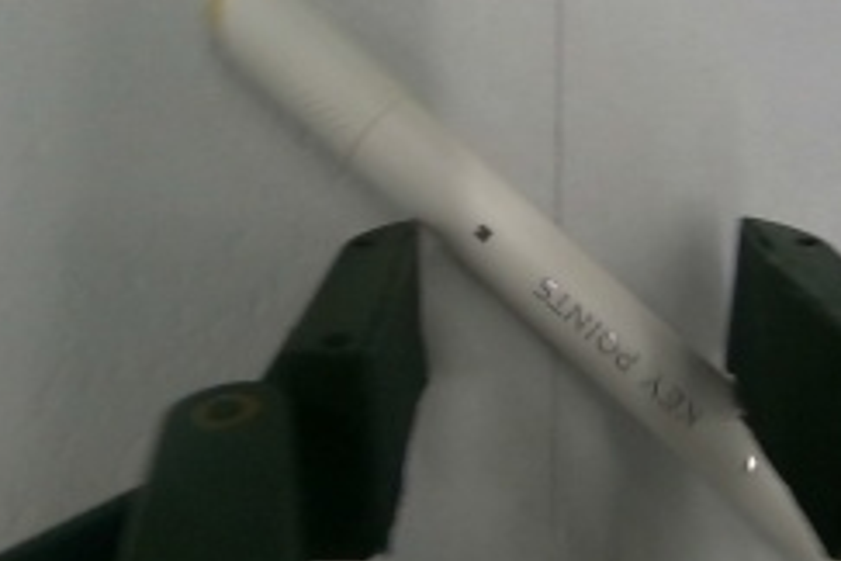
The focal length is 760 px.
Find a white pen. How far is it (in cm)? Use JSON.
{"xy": [472, 202], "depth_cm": 10.2}
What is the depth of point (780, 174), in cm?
11.6
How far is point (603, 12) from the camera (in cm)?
11.4
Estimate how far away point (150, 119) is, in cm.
10.8
